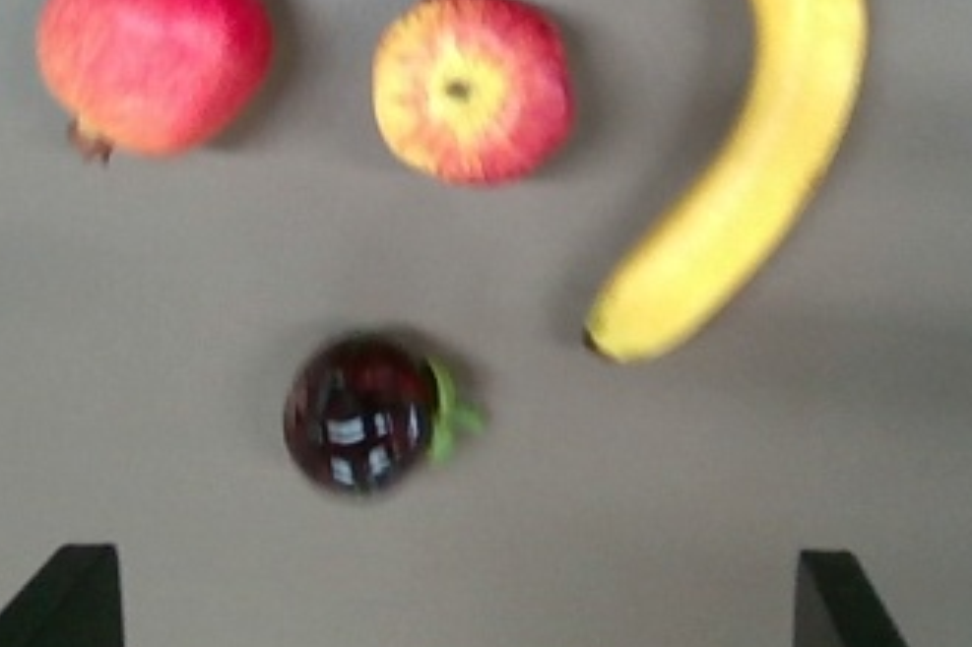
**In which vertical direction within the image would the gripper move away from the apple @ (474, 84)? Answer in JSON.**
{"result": "down"}

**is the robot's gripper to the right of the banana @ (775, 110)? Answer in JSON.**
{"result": false}

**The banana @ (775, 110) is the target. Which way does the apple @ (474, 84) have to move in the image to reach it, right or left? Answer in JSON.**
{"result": "right"}

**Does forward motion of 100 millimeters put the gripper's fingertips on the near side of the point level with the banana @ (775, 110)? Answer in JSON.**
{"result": true}

